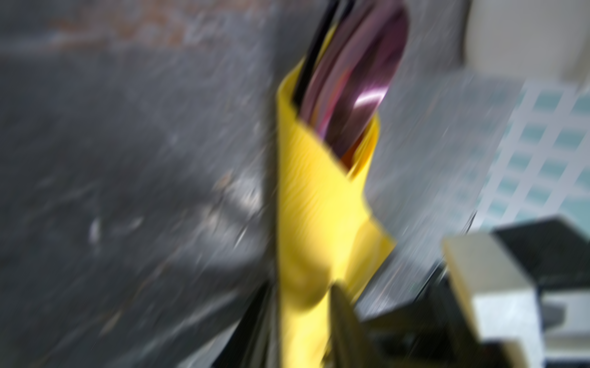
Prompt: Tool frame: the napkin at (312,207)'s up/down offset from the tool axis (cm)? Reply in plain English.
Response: Roughly 4.5 cm up.

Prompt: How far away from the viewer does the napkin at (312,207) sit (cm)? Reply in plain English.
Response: 7.4 cm or so.

